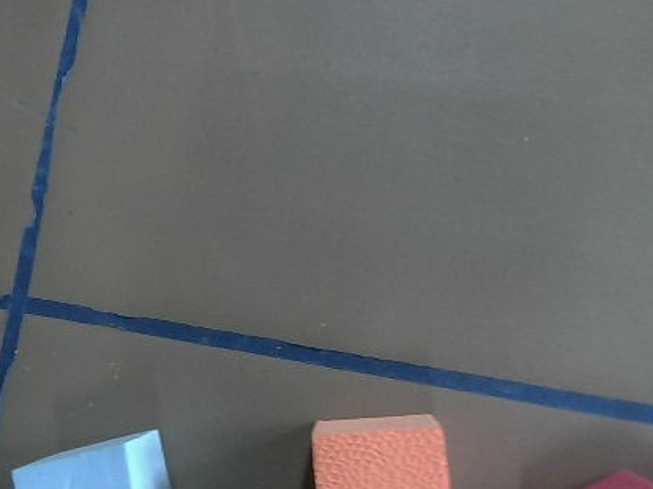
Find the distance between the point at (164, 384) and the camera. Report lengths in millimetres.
It's about 400 mm away.
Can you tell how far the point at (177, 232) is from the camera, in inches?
16 in or so.
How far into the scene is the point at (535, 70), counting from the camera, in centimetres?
The camera is 41 cm from the point at (535, 70).
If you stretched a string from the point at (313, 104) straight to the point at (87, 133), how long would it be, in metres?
I get 0.13 m.
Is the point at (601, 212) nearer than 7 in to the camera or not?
nope
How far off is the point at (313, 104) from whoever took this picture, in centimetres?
I'd say 42 cm.
